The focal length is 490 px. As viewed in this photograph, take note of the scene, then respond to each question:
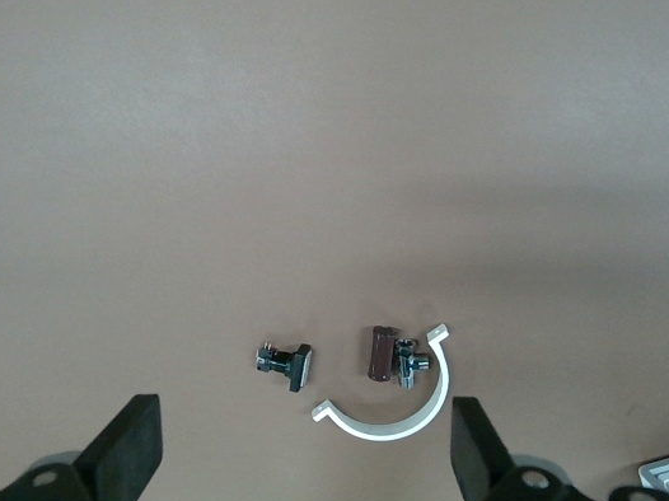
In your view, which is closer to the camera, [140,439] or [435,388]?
[140,439]

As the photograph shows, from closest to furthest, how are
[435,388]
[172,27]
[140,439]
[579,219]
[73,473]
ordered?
[73,473] < [140,439] < [172,27] < [579,219] < [435,388]

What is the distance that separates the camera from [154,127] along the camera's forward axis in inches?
22.10

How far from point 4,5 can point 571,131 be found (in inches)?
25.52

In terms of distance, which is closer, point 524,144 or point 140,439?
point 140,439

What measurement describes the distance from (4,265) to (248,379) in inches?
13.02

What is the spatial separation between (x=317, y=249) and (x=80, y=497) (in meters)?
0.494

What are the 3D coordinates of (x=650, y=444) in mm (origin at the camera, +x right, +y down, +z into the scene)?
(411, 252, 639)

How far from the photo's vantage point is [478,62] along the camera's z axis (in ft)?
1.766

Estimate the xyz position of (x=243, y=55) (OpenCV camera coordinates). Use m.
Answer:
(-0.101, -0.217, 0.541)

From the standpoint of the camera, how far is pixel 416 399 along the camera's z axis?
2.070 feet

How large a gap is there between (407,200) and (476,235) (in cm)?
9.3

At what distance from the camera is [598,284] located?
0.592 metres

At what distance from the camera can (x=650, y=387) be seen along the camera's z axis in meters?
0.621

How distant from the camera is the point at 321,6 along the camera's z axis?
1.733ft

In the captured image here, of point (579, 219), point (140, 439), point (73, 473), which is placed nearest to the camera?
point (73, 473)

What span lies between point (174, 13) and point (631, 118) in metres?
0.524

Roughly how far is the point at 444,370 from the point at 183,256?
0.344m

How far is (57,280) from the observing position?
1.985ft

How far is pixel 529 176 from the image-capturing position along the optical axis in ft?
1.853

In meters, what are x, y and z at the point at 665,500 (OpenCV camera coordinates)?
(0.065, 0.049, 0.097)

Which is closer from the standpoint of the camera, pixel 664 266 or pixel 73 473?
pixel 73 473

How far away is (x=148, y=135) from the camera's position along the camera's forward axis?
1.848ft
